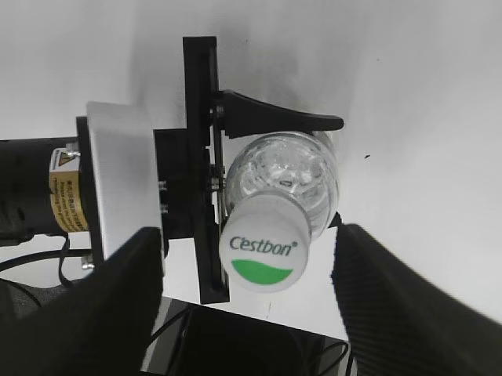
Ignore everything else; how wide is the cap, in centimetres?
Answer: 3.1 centimetres
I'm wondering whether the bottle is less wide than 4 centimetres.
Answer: no
